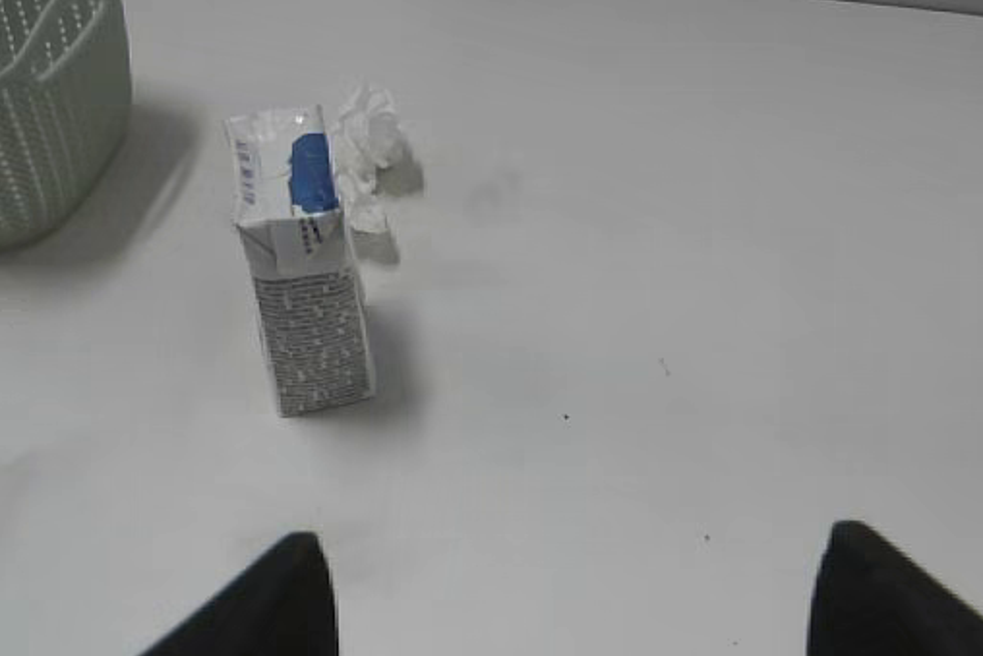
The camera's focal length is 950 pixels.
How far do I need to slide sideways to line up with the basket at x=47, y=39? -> 21.1 cm to the left
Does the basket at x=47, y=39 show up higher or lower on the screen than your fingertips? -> Higher
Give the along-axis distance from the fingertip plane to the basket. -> 32.4 cm
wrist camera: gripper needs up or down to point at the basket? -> Up
